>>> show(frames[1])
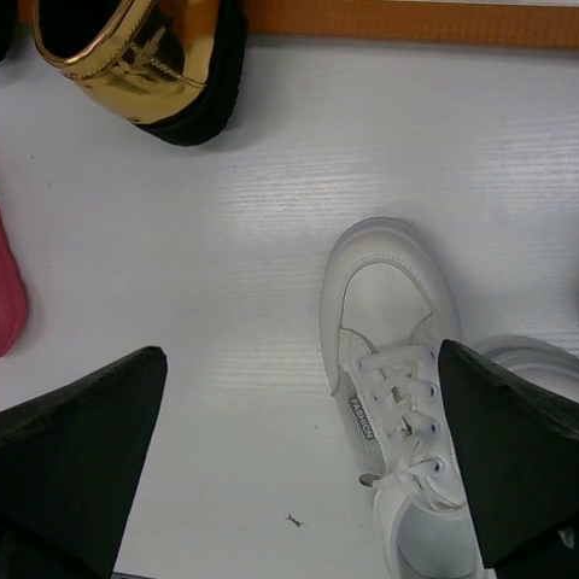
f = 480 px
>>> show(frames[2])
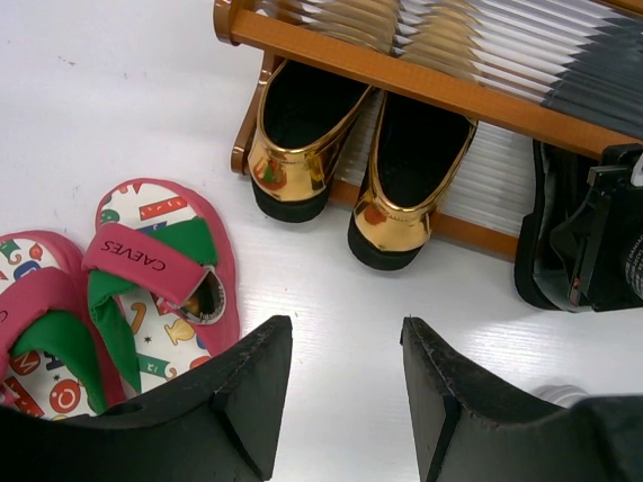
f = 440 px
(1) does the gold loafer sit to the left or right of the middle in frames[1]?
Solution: Left.
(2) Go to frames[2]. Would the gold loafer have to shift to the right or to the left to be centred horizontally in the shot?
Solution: Left.
